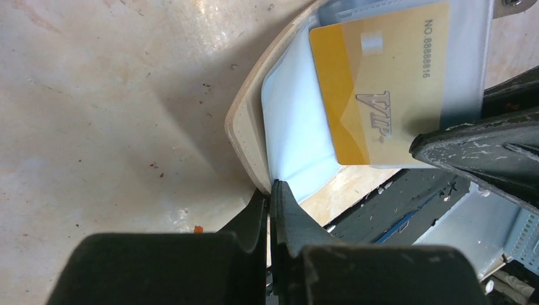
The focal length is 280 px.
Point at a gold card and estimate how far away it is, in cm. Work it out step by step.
Pixel: (379, 53)
Edges: (325, 105), (443, 80)
Apparent span = sqrt((443 - 325)^2 + (105 - 80)^2) = 121 px
Actual span: about 5.3 cm
Depth = focal length * actual span / apparent span = 280 * 5.3 / 121 = 12.3 cm
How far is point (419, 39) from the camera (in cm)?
10.9
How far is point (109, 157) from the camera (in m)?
0.102
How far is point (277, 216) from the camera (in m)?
0.097
